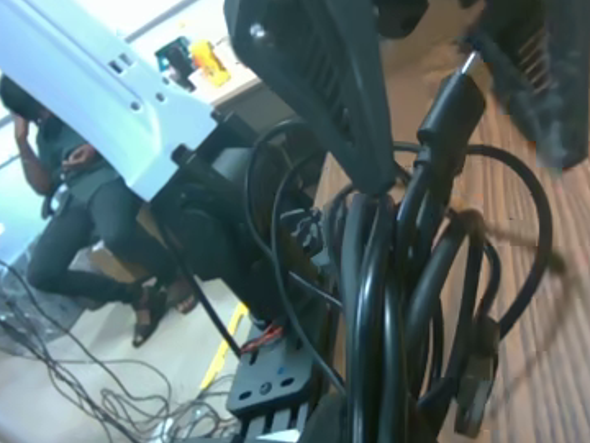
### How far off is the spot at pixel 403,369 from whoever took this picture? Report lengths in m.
0.085 m.

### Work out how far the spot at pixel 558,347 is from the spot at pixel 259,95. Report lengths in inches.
80.7 in.

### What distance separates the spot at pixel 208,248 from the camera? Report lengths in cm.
35.1 cm.

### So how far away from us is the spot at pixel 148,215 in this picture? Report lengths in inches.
14.4 in.

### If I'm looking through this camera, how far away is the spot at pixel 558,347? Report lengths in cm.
28.1 cm.

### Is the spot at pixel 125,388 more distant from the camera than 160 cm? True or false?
True.

